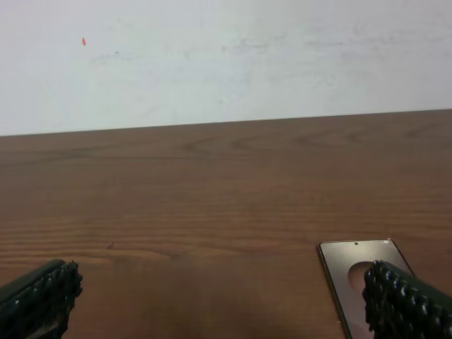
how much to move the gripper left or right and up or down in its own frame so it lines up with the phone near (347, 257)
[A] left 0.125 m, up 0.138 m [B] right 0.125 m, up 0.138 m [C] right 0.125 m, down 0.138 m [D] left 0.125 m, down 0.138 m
C

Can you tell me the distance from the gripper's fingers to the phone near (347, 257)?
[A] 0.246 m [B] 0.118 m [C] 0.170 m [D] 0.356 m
A

